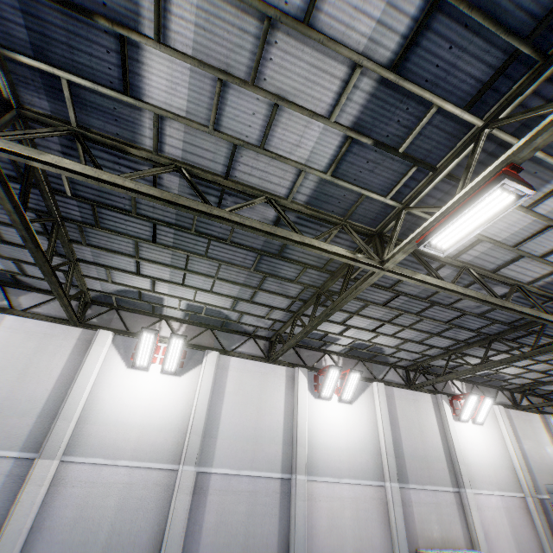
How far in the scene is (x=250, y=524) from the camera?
8.97m

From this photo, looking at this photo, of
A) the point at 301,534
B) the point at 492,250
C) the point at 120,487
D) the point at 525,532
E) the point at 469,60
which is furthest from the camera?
the point at 525,532

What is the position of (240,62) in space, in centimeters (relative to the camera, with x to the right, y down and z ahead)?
(-54, -323, 418)

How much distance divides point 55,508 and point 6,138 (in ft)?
30.8

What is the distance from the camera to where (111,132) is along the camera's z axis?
17.1 ft

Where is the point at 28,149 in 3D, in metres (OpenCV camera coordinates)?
(-4.03, -2.05, 4.49)

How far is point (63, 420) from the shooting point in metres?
8.51

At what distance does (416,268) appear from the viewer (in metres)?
7.89

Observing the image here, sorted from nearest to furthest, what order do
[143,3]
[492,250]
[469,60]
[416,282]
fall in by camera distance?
[143,3], [469,60], [416,282], [492,250]

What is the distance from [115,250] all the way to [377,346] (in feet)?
36.5

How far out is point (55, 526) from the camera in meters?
7.50

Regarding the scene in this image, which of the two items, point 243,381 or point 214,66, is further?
point 243,381

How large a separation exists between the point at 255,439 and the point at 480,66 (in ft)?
38.4

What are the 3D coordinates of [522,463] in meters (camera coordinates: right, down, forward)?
(12.24, 9.31, 13.77)

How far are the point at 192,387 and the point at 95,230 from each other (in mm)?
6452

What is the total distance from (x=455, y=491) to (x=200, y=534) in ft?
35.6

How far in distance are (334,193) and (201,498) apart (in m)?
10.1

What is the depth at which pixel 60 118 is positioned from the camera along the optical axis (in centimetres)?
506

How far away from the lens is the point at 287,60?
13.5 feet

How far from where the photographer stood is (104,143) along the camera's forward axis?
205 inches

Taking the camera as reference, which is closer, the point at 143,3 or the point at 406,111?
the point at 143,3

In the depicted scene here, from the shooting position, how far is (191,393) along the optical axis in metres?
10.4

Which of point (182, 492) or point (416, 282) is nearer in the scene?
point (416, 282)
